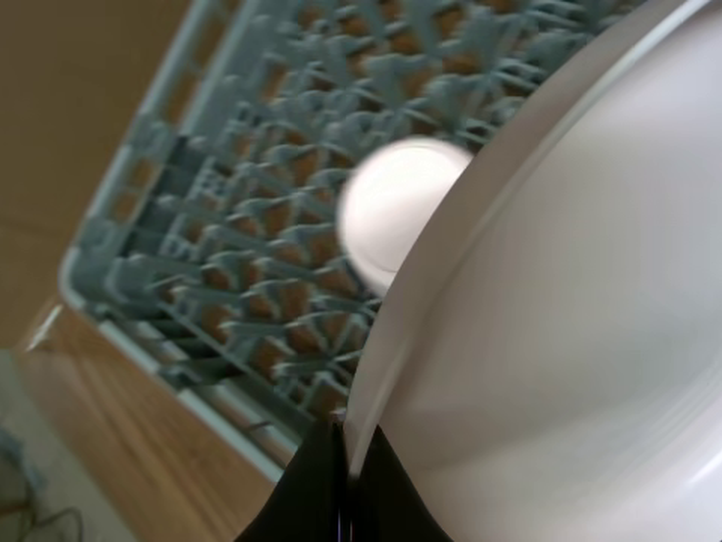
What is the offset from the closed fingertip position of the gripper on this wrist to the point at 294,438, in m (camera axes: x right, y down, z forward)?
(-0.046, 0.090, 0.264)

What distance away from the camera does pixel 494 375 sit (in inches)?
4.64

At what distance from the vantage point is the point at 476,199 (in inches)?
3.09

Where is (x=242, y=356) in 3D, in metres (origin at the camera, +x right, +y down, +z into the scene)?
(-0.104, 0.075, 0.428)

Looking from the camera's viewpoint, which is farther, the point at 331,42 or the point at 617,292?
the point at 331,42

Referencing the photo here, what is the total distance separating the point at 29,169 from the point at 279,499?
1.581 feet

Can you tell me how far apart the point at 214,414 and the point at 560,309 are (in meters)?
0.270

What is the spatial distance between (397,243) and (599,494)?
0.184m

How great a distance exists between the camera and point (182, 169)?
448 millimetres

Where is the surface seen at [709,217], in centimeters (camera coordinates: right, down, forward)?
(8.7, -1.3, 12.3)

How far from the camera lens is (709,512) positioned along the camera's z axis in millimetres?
164

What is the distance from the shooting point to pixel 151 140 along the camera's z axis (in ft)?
1.347

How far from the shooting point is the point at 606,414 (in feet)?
0.463

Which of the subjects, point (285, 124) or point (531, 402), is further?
point (285, 124)

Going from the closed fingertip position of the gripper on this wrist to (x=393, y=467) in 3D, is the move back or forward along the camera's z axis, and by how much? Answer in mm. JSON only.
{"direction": "back", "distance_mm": 22}

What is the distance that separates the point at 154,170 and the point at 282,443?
10.22 inches

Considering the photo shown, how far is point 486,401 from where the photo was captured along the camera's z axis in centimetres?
12.0

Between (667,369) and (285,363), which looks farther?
(285,363)

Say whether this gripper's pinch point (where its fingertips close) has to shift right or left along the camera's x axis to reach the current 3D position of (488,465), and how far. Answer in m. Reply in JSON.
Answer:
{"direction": "right", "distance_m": 0.037}

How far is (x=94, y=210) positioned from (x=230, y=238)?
115 mm

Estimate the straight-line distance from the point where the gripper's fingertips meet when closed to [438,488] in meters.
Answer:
0.043

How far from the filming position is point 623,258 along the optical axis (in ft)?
0.389

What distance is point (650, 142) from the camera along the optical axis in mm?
106

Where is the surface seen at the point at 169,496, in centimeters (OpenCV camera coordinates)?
(-18.2, 21.3, 45.5)

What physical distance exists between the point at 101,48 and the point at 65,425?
38.2 centimetres

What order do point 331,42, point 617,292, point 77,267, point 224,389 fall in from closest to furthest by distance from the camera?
point 617,292 → point 224,389 → point 77,267 → point 331,42

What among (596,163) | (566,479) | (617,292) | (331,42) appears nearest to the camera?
(596,163)
